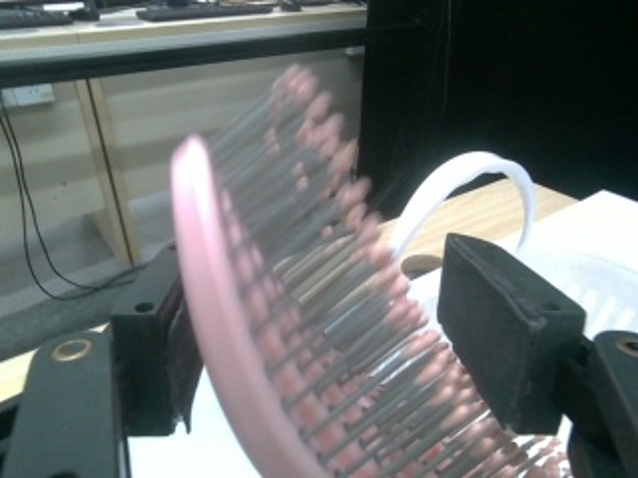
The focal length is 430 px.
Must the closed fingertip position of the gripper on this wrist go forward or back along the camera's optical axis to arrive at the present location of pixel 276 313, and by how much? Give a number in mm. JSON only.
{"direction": "back", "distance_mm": 46}

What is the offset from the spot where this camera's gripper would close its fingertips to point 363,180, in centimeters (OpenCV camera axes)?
(14.6, -20.4, 135.0)

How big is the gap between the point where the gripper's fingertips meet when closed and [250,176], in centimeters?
4.6

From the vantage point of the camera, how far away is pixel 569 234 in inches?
16.47

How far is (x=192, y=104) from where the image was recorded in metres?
1.318

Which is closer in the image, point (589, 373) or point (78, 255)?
point (589, 373)

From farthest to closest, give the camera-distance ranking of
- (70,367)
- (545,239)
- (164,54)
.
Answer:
(164,54) > (545,239) > (70,367)

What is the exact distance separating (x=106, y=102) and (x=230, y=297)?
129.3 cm

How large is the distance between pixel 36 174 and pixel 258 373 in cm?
130.1

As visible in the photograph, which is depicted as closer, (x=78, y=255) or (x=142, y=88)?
(x=142, y=88)

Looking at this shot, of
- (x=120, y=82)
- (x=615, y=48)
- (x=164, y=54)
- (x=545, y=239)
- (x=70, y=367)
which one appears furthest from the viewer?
(x=120, y=82)

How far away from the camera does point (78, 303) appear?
1253 millimetres

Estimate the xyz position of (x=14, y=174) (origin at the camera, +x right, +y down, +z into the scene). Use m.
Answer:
(-0.801, -0.171, 1.075)

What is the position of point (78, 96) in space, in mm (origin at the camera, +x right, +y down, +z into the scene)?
(-636, -378, 1094)

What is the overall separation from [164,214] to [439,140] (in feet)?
3.185

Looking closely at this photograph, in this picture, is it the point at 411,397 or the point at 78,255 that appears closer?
the point at 411,397

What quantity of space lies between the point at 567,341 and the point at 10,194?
4.413ft

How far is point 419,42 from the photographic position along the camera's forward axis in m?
1.282

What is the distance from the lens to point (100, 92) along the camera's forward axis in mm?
1131

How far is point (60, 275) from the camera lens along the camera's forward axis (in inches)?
51.92

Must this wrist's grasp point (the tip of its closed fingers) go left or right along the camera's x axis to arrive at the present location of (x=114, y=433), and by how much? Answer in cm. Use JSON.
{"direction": "left", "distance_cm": 2.6}

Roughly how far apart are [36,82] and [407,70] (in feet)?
3.246

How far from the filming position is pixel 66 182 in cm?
116.9

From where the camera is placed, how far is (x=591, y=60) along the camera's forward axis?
108.6cm

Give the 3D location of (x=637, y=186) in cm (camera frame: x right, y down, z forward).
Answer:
(73.9, -12.4, 106.3)

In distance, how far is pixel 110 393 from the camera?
0.184 feet
